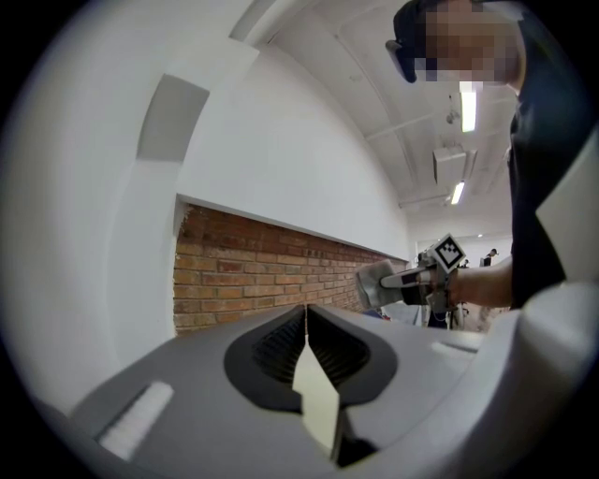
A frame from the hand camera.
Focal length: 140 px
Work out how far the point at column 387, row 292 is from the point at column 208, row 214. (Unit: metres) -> 0.689 m
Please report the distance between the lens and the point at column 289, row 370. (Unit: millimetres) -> 82 mm
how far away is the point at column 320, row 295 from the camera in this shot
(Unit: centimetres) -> 97.9 cm
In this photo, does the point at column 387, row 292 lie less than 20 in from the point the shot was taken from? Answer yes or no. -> Yes
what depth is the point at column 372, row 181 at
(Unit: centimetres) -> 165.2 cm
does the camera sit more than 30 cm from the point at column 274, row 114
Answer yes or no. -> Yes
